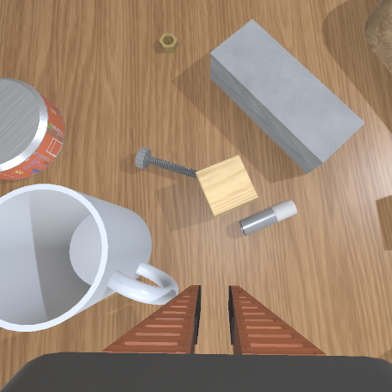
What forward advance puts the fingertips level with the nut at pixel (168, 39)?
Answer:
Approximately 0.138 meters.
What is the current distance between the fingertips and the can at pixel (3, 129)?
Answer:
Approximately 0.214 meters.
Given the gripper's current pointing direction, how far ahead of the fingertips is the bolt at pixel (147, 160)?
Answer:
Approximately 0.090 meters.
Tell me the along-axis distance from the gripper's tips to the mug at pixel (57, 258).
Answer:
Approximately 0.053 meters.
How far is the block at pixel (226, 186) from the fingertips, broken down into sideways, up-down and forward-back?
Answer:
0.008 meters to the right / 0.059 meters up / 0.057 meters forward.
